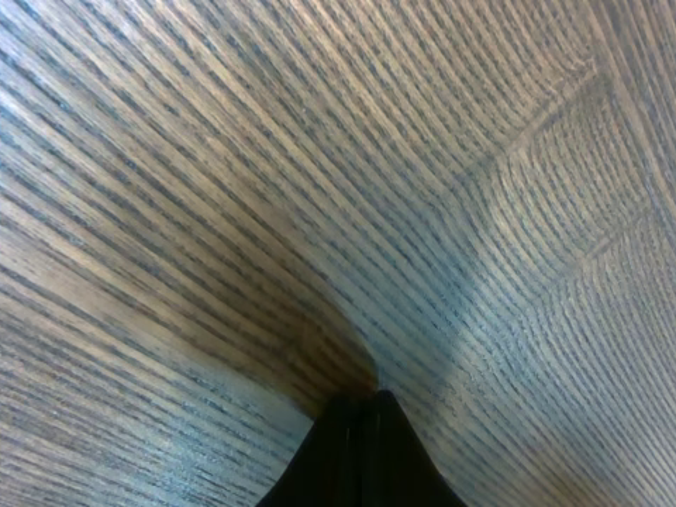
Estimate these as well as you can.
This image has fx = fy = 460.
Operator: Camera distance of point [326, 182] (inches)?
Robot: 3.0 inches
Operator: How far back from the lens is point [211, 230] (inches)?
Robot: 3.0 inches
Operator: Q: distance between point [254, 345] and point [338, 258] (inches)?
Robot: 0.9 inches
